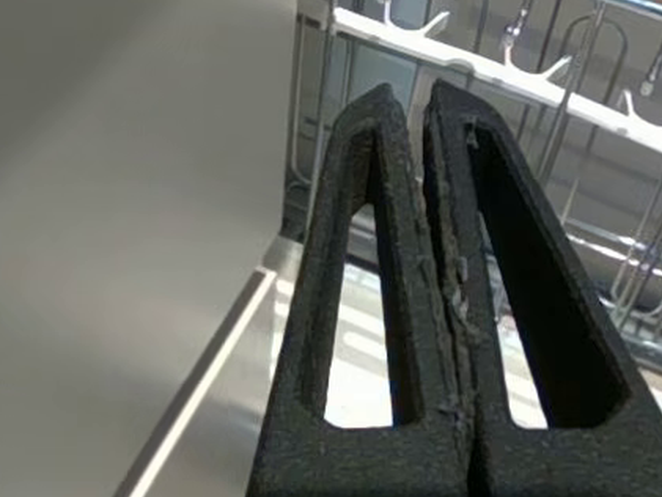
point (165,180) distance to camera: 339 mm.
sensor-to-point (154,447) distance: 458 mm.
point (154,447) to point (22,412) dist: 161 mm.
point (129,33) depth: 274 mm.
